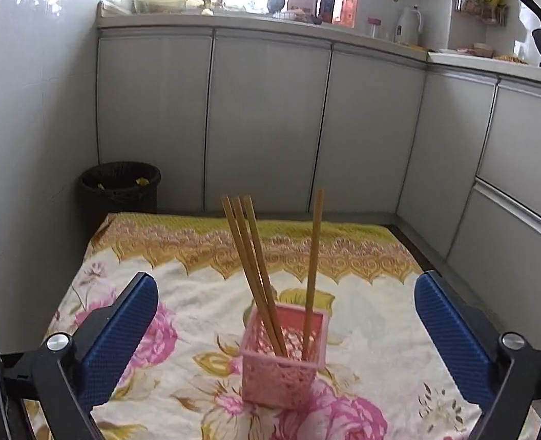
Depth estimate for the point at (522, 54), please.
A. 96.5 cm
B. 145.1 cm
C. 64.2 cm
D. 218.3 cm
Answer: A
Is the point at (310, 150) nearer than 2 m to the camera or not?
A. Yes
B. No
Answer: A
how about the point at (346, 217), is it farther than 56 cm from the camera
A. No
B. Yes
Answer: B
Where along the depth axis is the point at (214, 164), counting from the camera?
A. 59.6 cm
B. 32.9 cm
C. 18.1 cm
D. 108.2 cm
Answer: D
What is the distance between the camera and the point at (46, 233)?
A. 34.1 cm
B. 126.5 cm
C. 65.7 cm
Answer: C
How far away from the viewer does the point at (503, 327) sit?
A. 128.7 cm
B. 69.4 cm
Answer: B
